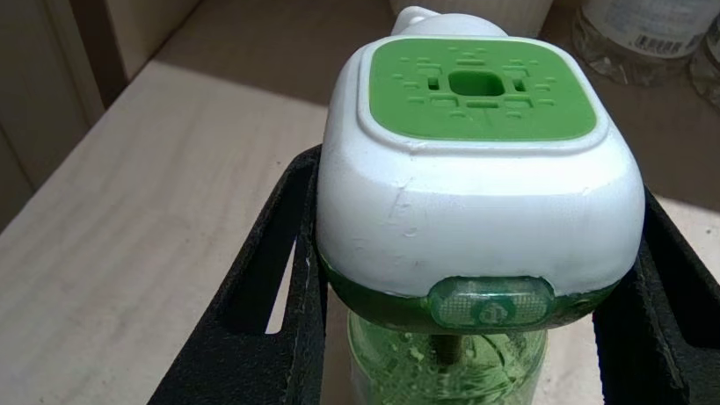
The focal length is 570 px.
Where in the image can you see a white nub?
(422, 19)

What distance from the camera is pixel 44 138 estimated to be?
2.303ft

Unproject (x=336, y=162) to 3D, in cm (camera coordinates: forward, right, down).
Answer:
(9.1, -0.3, -0.6)

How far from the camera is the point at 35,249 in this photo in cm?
21.8

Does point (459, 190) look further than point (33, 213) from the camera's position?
No

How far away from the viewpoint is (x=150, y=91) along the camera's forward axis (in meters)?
0.275

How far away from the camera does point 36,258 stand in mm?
216

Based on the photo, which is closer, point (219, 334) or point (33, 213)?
point (219, 334)

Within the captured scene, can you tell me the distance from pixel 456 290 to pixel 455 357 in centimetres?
3.1

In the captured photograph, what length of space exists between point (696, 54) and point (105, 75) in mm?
314

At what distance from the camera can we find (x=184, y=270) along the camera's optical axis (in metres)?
0.219

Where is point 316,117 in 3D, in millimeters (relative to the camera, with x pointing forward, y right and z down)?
(275, -20, -41)

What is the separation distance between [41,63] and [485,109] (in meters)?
0.628

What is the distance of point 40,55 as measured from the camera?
59.2cm

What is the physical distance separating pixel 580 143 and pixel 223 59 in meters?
0.243

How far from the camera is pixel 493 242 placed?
8.1 centimetres

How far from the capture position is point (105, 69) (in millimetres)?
275
